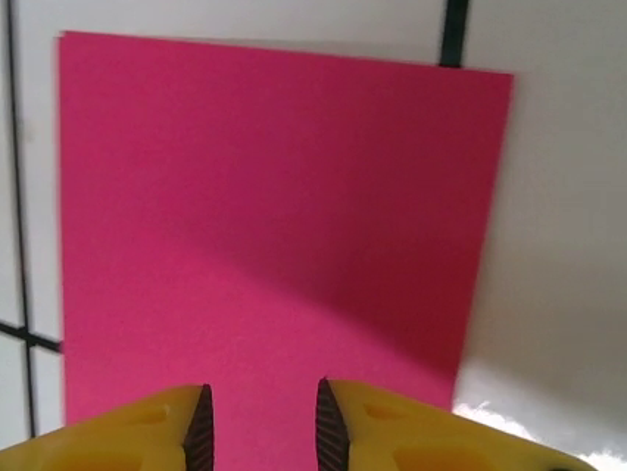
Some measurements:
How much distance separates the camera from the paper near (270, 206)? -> About 4.4 inches.
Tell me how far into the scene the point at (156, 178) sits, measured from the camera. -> About 4.8 inches.
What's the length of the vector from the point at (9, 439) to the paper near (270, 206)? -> About 4.6 inches.
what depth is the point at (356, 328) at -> About 4.4 inches.
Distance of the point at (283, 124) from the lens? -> About 4.2 inches.
